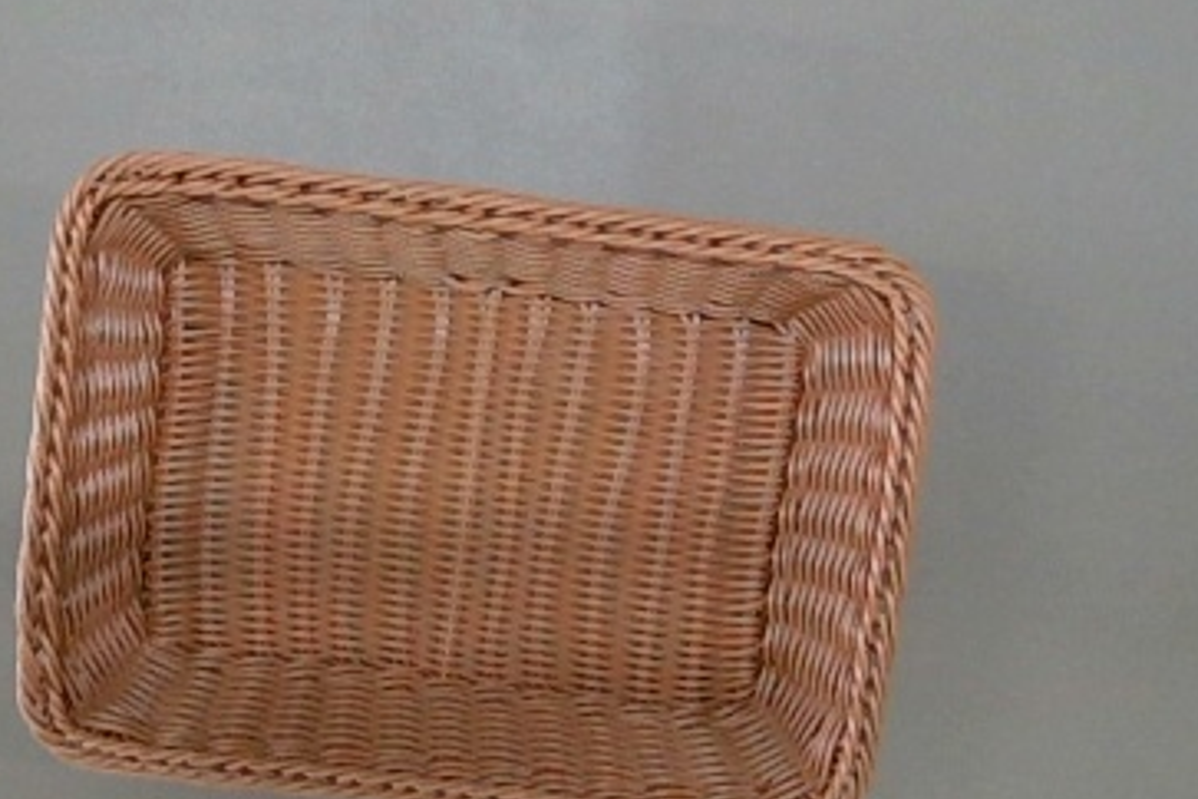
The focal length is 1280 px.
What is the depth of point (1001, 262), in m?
0.557
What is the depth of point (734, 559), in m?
0.559
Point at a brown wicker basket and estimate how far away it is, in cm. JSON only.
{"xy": [473, 500], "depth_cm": 55.7}
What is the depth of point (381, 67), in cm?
54.9
